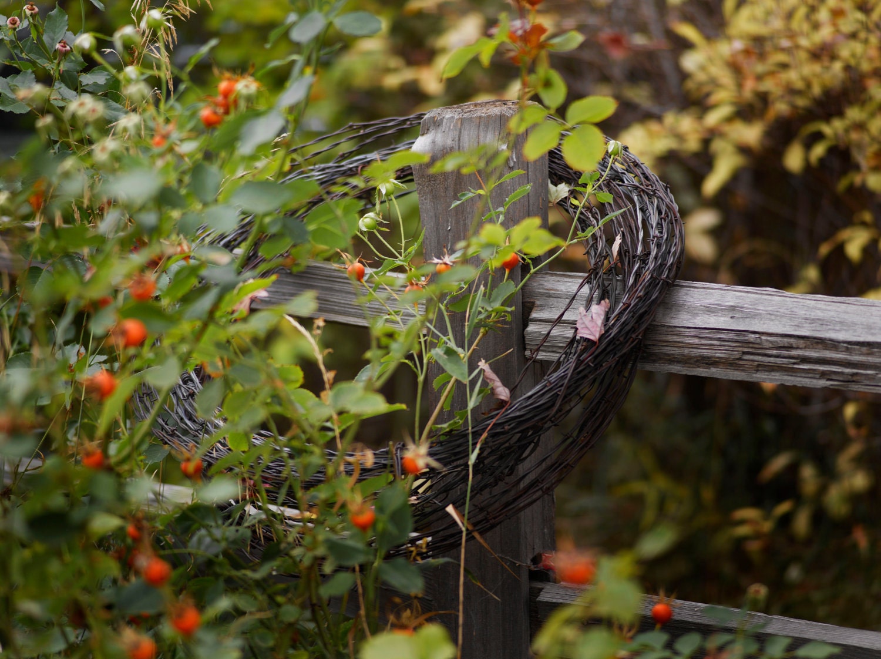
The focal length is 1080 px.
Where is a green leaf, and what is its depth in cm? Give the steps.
Pixel: (392, 518)
Edge pixels: (387, 549), (398, 481)
Size in the image = √((398 − 387)² + (549 − 481)²) = 69 px
Real size ≈ 4.8 cm
Depth = focal length × real size / size in the image = 1080 × 4.8 / 69 = 75.1 cm
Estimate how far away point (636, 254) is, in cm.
93.4
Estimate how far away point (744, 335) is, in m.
0.920
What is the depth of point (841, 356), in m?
0.886
